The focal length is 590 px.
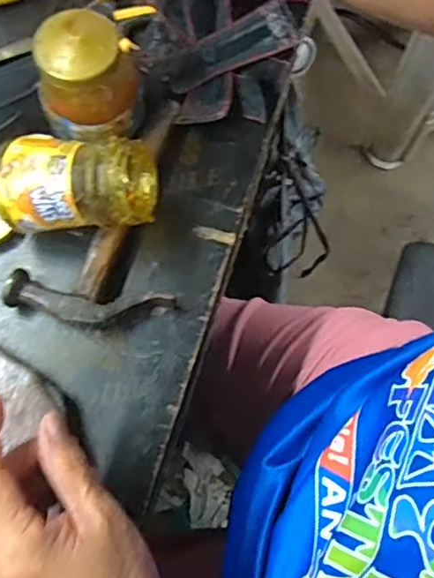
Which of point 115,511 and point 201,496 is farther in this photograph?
point 201,496

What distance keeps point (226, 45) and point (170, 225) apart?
150mm

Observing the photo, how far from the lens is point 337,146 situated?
126.8 cm

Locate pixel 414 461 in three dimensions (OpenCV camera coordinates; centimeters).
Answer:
(8.7, 7.5, 26.3)

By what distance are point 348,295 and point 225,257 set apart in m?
0.772

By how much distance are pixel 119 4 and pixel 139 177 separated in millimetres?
178

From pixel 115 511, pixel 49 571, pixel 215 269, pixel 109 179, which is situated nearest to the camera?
pixel 49 571

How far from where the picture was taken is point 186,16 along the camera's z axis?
470 millimetres

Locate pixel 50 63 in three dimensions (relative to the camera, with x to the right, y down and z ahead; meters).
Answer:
(-0.106, -0.143, 0.375)

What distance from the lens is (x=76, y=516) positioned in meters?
0.301

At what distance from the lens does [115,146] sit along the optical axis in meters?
0.381

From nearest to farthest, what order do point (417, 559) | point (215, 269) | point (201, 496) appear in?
point (417, 559), point (215, 269), point (201, 496)

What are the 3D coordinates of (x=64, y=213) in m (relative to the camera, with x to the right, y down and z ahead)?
(-0.099, -0.049, 0.386)

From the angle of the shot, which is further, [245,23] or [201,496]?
[201,496]

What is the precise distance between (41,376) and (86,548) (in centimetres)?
14.6

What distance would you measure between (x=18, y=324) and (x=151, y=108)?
0.628 feet

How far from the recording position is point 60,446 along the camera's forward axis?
0.312 m

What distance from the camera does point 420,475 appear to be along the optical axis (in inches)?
10.10

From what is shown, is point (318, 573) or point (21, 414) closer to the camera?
point (318, 573)

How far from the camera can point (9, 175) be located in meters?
0.381

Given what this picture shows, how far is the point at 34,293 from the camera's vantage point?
0.405m

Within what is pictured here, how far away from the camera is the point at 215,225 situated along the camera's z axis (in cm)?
44.3

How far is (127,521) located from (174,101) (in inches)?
11.78
